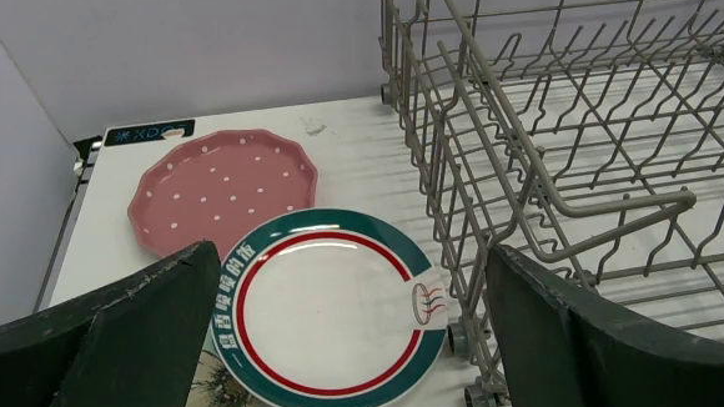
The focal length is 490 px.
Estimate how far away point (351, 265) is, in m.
0.46
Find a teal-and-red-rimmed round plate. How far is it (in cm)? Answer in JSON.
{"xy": [328, 325], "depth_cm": 42.1}
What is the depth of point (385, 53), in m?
0.59
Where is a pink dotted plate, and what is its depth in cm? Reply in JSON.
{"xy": [222, 182], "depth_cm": 54.1}
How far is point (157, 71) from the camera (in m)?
0.58
